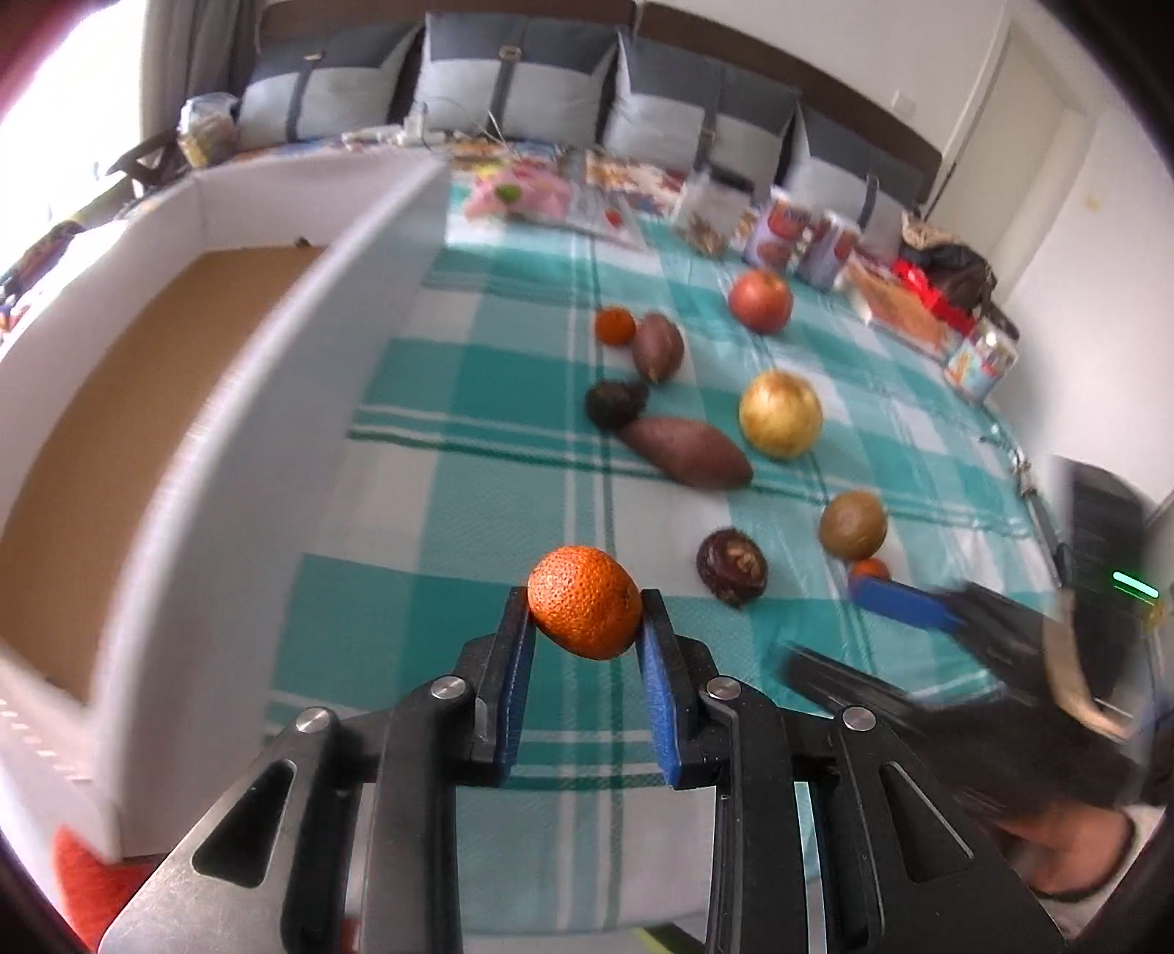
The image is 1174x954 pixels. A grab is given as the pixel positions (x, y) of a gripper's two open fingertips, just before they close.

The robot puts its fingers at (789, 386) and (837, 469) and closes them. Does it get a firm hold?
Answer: No

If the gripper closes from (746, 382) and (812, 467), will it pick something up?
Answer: Yes

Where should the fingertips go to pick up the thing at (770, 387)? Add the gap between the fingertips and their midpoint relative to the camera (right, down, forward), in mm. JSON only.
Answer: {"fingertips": [[732, 388], [820, 459]], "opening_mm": 84, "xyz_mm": [142, -46, 308]}

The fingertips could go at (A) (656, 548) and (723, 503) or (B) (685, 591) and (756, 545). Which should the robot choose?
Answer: B

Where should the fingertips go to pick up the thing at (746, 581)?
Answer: [[685, 520], [764, 629]]

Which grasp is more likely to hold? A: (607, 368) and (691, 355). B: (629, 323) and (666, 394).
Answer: A

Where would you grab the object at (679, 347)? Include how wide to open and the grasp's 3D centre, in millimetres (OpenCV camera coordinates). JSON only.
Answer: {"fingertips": [[600, 355], [693, 357]], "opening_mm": 83, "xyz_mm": [52, -100, 337]}

